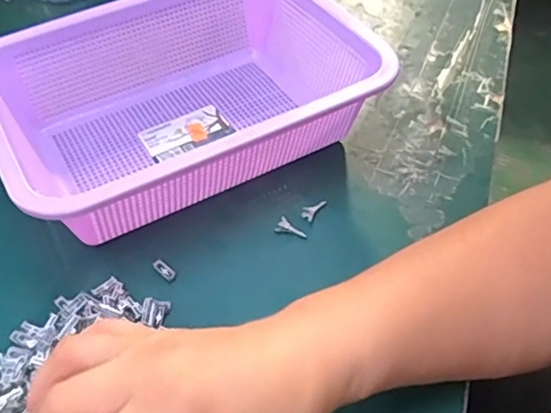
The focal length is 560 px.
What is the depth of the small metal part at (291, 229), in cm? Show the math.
Endpoints: (280, 217), (306, 238)
Physical size: about 2.2 cm
Size in pixels = sqrt((306 - 280)^2 + (238 - 217)^2) = 33 px
Depth = focal length * physical size / size in pixels = 560 * 2.2 / 33 = 37.3 cm
